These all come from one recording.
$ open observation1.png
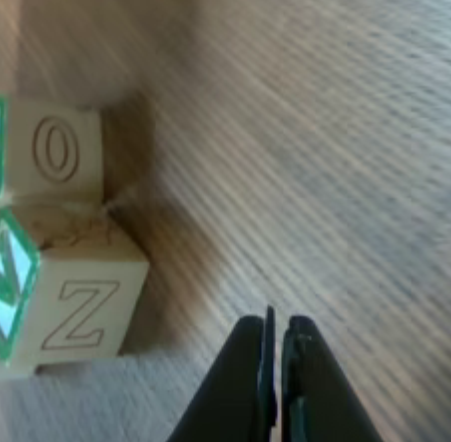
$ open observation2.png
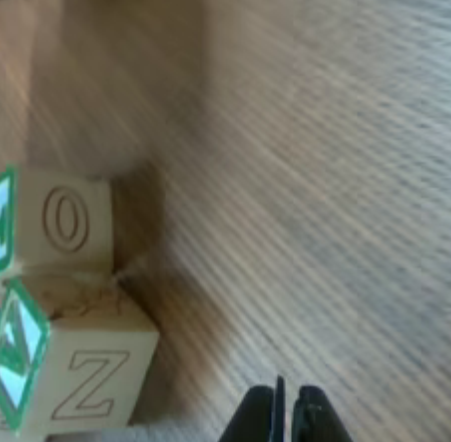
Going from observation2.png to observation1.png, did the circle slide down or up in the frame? Up
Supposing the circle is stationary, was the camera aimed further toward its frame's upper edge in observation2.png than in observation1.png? Yes
